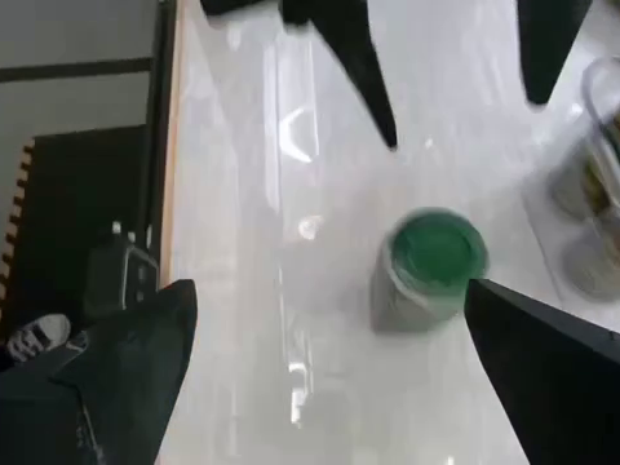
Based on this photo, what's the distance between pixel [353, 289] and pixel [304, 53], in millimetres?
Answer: 227 millimetres.
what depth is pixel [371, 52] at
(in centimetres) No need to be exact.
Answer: 17 centimetres.
